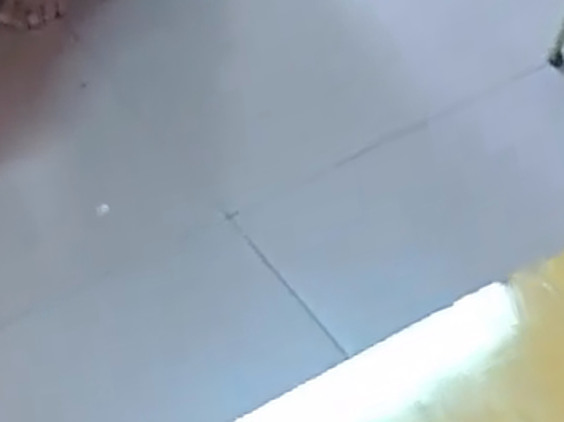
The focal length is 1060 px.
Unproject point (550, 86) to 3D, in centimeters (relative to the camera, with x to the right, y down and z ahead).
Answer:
(36.5, -16.9, 145.6)

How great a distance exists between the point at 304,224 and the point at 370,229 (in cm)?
9.8

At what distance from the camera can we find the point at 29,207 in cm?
134.6

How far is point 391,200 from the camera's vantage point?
1.482 metres

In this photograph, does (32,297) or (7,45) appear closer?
(32,297)

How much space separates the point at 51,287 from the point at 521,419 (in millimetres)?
950

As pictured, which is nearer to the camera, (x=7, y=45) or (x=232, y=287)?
(x=232, y=287)

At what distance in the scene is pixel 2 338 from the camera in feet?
3.946

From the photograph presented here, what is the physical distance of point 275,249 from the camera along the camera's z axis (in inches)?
59.13

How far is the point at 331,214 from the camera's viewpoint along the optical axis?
1486mm

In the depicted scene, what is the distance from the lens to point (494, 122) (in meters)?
1.446

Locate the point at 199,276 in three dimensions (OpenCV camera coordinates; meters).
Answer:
(-0.099, 0.079, 1.265)

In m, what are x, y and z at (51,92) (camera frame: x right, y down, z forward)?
(-0.340, -0.174, 1.567)

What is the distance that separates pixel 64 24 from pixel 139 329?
544mm

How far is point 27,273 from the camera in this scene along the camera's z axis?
1280 millimetres

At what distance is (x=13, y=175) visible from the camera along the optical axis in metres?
1.359

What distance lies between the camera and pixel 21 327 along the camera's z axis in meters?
1.219

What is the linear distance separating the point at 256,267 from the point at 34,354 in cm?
28.3

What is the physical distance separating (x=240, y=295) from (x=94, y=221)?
209mm

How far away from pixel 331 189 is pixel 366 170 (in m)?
0.057
